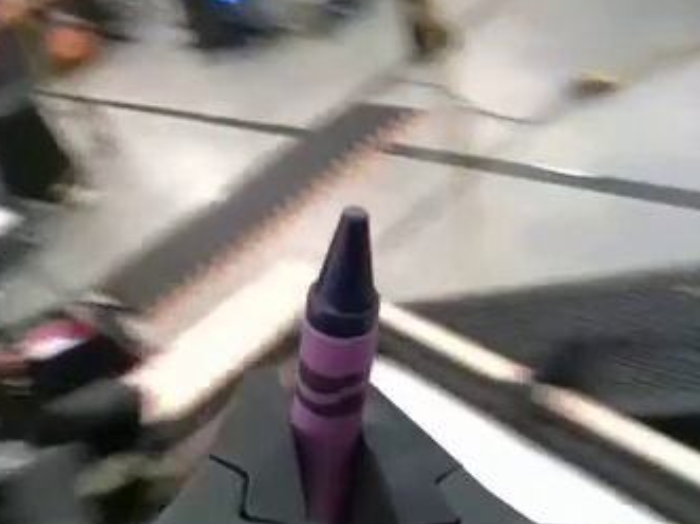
<question>Camera-wise, point (688,117) or the purple crayon at (330,345), which is closer?</question>
<answer>The purple crayon at (330,345)</answer>
<question>Camera-wise, point (578,15) or point (455,129), which is closer?</question>
<answer>Point (455,129)</answer>
<question>Camera-wise, point (28,499) or point (235,324), which is closer?</question>
<answer>Point (28,499)</answer>
